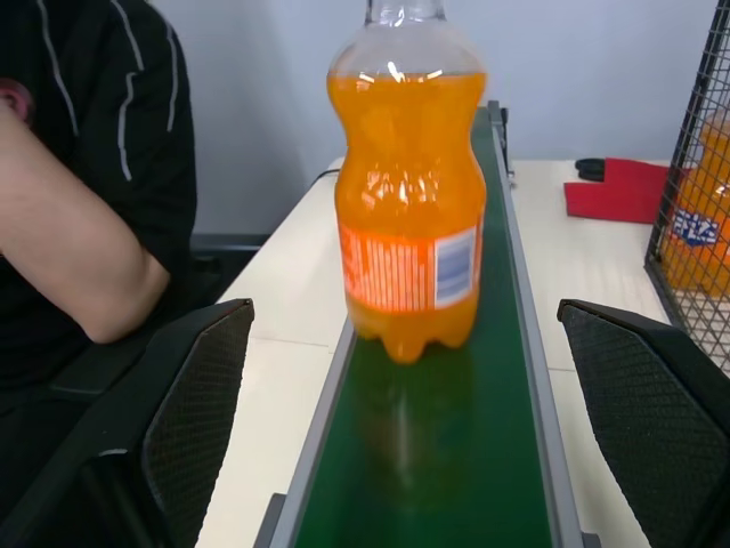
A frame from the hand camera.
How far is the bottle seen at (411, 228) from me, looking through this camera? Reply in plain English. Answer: In camera coordinates, the bottle seen at (411, 228) has a depth of 0.171 m.
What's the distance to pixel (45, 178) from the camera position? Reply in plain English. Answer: The distance between the lens and pixel (45, 178) is 0.403 m.
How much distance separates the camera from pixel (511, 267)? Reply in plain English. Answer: The camera depth at pixel (511, 267) is 0.247 m.
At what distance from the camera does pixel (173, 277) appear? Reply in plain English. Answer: Looking through the camera, pixel (173, 277) is about 0.514 m away.
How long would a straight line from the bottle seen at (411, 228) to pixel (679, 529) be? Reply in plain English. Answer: Taking depth into account, the bottle seen at (411, 228) and pixel (679, 529) are 0.123 m apart.
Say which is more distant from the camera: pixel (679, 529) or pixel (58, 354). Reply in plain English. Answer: Comparing pixel (679, 529) with pixel (58, 354), the object at greater depth is pixel (58, 354).
